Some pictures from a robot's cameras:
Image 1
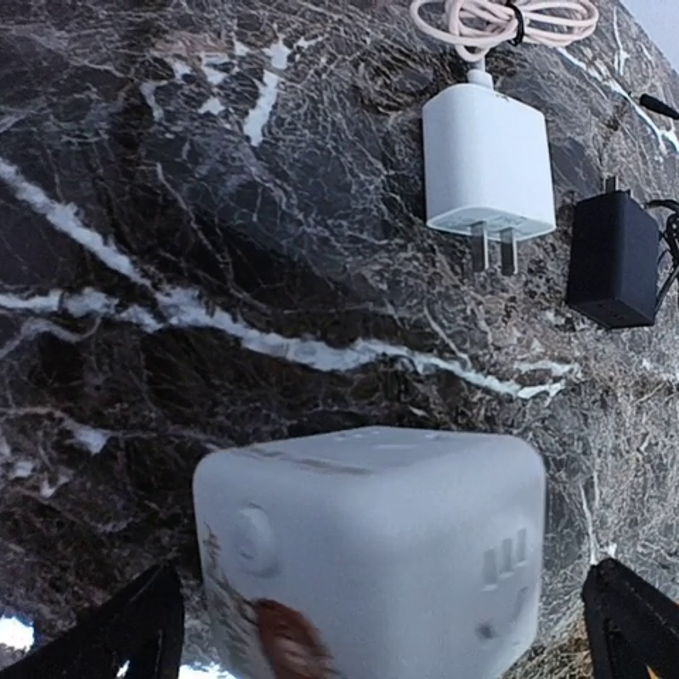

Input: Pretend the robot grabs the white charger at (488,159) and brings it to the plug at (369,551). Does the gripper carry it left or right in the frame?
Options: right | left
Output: left
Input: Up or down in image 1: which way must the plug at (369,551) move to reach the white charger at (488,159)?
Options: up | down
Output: up
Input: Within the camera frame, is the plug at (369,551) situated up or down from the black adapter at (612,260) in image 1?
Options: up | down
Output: down
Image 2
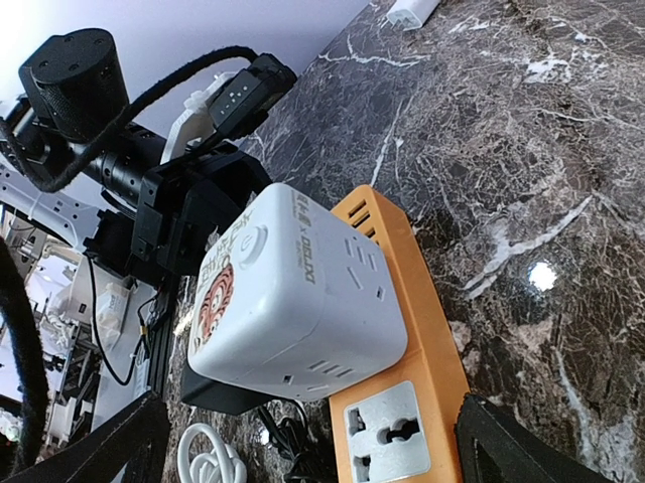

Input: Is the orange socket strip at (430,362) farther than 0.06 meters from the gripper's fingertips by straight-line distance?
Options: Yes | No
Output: No
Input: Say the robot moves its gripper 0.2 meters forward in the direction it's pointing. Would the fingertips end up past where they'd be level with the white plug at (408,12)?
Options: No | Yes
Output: No
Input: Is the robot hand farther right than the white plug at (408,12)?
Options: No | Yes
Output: No
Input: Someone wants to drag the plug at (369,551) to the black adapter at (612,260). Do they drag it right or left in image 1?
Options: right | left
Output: right
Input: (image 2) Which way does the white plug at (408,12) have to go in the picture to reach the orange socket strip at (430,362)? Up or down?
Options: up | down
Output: down
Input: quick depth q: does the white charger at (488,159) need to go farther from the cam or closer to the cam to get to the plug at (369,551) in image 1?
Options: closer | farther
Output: closer
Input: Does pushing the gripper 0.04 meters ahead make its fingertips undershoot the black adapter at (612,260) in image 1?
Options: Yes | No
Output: Yes
